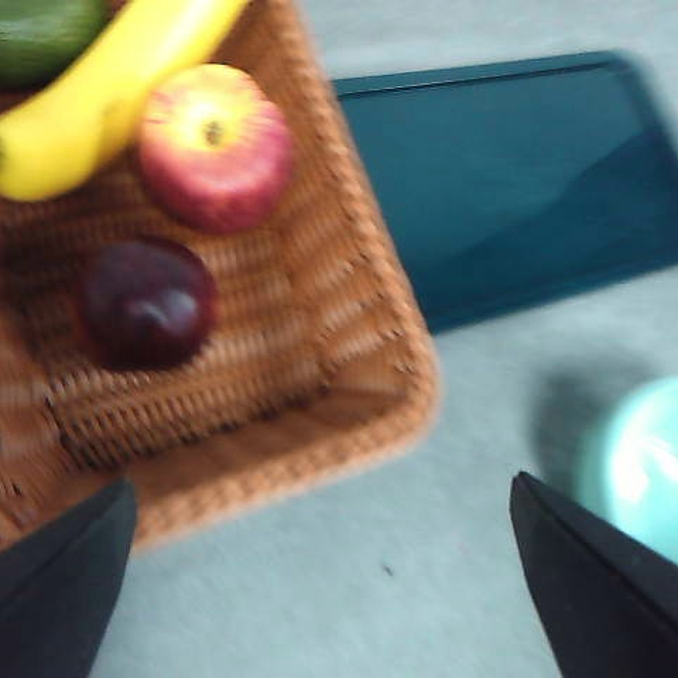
Query: If the camera were level and pointing due south, would the dark maroon plum be toward the west or east?
Result: East
Query: Pulling a string tight with the apple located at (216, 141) as the anchor and the green fruit located at (2, 43) as the far end, which way does it stretch in the image, left or right?
Result: Left
Query: Which way do you tap the apple, left or right in this view, to close the gap between it and the green fruit located at (2, 43)?
Result: Left
Query: Would panning the wrist camera slightly right bring the dark maroon plum nearer the image centre?
Result: No
Query: If the gripper pushed the banana sideways away from itself, which way would the banana slide, right or left, from the camera's view?
Result: Left
